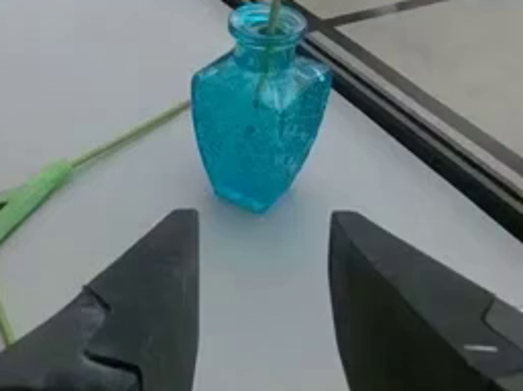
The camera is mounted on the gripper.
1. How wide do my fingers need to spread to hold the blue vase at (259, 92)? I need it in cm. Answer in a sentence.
The estimated width of the blue vase at (259, 92) is 8.3 centimetres.
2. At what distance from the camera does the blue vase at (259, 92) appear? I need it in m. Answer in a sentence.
From the viewpoint of this photo, the blue vase at (259, 92) is 0.380 metres away.
